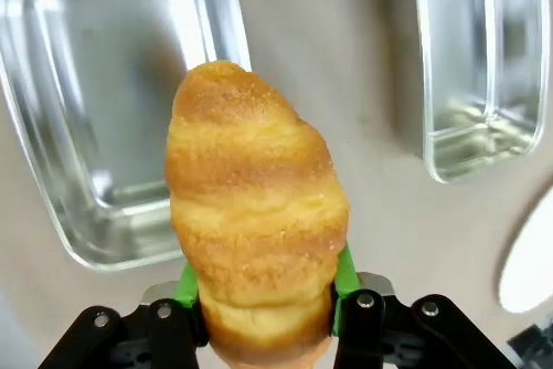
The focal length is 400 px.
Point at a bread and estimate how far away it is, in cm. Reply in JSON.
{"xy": [255, 220], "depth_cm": 10.6}
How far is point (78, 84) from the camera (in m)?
0.238
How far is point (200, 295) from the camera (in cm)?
11.6
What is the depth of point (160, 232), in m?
0.252
